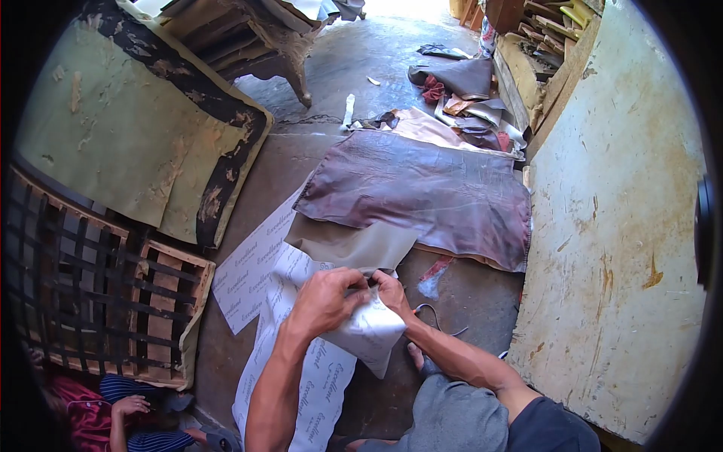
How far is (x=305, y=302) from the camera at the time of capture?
0.305m

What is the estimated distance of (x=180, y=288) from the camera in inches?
23.57

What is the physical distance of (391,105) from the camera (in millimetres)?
919

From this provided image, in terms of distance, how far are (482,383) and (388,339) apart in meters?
0.191

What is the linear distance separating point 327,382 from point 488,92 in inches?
49.80

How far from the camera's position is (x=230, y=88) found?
61.3cm

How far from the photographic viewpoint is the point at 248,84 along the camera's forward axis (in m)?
1.276

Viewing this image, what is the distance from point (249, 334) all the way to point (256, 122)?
2.400 feet

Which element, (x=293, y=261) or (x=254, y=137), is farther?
(x=254, y=137)

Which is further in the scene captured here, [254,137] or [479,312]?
[254,137]

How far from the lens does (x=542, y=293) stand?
368 mm

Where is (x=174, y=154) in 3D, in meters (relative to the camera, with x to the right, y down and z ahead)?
(-0.586, -0.245, 0.532)

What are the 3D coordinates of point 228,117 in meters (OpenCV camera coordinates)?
(-0.456, -0.400, 0.645)

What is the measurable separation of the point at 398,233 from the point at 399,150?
279 mm

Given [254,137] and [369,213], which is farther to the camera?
[254,137]

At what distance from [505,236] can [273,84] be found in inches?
56.90

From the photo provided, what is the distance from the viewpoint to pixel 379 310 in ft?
1.177

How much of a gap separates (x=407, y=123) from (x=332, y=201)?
19.30 inches

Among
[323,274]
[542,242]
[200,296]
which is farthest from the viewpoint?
[200,296]

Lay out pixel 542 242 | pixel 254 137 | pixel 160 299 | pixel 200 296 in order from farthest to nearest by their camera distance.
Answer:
pixel 254 137 → pixel 200 296 → pixel 160 299 → pixel 542 242

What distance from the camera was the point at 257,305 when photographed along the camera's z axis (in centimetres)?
64.0

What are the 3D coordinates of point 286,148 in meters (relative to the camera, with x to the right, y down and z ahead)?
(-0.264, -0.303, 0.775)

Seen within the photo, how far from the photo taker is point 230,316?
64.2cm
